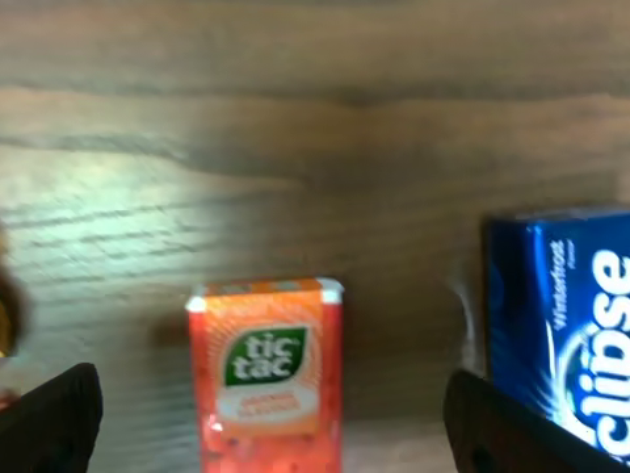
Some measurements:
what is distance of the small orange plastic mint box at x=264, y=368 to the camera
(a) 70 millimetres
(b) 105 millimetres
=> b
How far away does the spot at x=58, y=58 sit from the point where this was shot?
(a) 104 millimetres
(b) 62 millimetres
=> a
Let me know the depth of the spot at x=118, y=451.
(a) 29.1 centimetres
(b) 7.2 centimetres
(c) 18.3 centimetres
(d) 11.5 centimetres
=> d
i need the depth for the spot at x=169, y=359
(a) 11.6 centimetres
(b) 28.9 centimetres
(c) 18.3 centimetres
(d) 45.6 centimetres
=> a
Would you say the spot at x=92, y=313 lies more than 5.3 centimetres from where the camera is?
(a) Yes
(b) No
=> a
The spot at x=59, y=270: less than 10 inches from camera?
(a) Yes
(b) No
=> a
